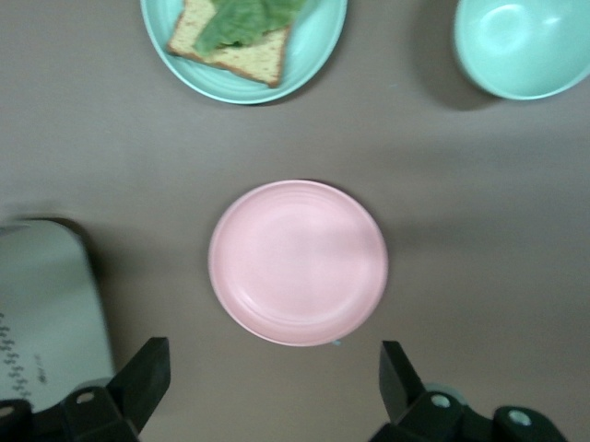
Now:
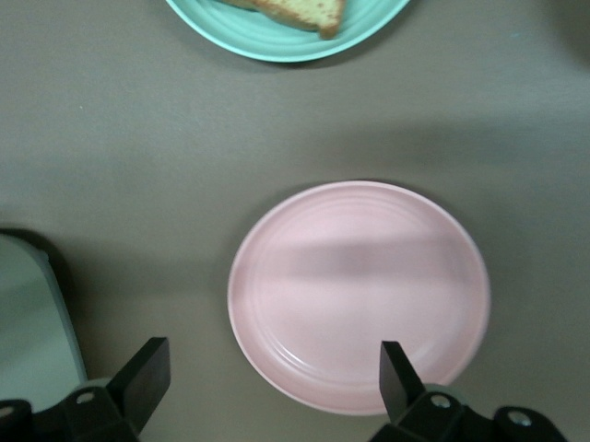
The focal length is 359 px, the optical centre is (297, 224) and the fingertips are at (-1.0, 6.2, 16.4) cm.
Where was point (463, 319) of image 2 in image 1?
[370, 281]
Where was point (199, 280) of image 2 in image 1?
[189, 253]
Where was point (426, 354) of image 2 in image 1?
[348, 303]
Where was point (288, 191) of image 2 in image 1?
[250, 187]
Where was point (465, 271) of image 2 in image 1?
[371, 246]
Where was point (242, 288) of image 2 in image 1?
[220, 258]
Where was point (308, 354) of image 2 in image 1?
[270, 306]
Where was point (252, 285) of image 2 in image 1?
[227, 256]
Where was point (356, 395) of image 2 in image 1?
[306, 333]
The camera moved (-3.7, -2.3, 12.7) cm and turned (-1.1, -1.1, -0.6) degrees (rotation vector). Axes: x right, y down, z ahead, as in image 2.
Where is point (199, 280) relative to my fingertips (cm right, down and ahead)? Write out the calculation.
Match in image 1: (189, 253)
Lens distortion: small
Corrected for the turn = (189, 253) rotated by (1.1, 1.1, 0.6) degrees = (196, 245)
Disparity in y = 245 − 280 = -35 px
Pixels from centre = 245 − 224 = 21 px
Depth = (focal length × move down − pixels from centre × move ahead) ÷ disparity = (359 × (-2.3) − 21 × 12.7) ÷ (-35) = (-825.7 − 266.7) ÷ (-35) = -1092.4 ÷ (-35) = 31.2 cm
Right of the camera = (x − centre x) × depth ÷ focal length = (199 − 297) × 31.2 ÷ 359 = -8.5 cm
Down from the camera = (y − centre y) × depth ÷ focal length = (280 − 224) × 31.2 ÷ 359 = 4.9 cm
From the fingertips = (right, down, depth) − fingertips = (-8.5, 4.9, 31.2) − (-1.0, 6.2, 16.4) = (-7.5, -1.3, 14.8) cm
Between the fingers? no
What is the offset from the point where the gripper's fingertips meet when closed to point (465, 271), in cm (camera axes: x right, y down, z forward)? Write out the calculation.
Match in image 1: (371, 246)
Lens distortion: small
Corrected for the turn = (371, 246) rotated by (1.1, 1.1, 0.6) degrees = (378, 240)
Disparity in x = 378 − 465 = -87 px
Pixels from centre = 378 − 297 = 81 px
Depth = (focal length × move right − pixels from centre × move ahead) ÷ disparity = (359 × (-3.7) − 81 × 12.7) ÷ (-87) = (-1328.3 − 1028.7) ÷ (-87) = -2357 ÷ (-87) = 27.1 cm
Right of the camera = (x − centre x) × depth ÷ focal length = (465 − 297) × 27.1 ÷ 359 = 12.7 cm
Down from the camera = (y − centre y) × depth ÷ focal length = (271 − 224) × 27.1 ÷ 359 = 3.5 cm
From the fingertips = (right, down, depth) − fingertips = (12.7, 3.5, 27.1) − (-1.0, 6.2, 16.4) = (13.7, -2.7, 10.7) cm
Between the fingers? no
